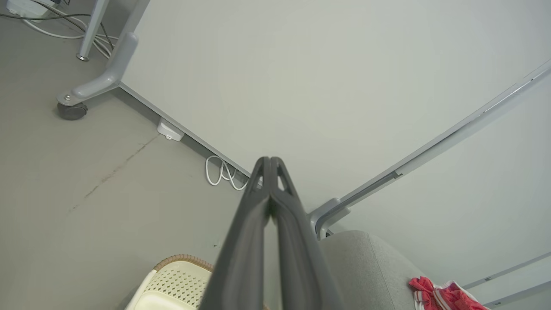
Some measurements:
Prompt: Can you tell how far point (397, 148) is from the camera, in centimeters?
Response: 78.1cm

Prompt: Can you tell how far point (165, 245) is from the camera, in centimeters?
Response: 54.2cm

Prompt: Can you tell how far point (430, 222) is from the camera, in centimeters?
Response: 98.3cm

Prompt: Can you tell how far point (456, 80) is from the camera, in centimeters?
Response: 63.9cm

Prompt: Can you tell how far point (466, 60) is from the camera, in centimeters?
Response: 60.6cm

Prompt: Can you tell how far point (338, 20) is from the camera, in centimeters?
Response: 57.3cm

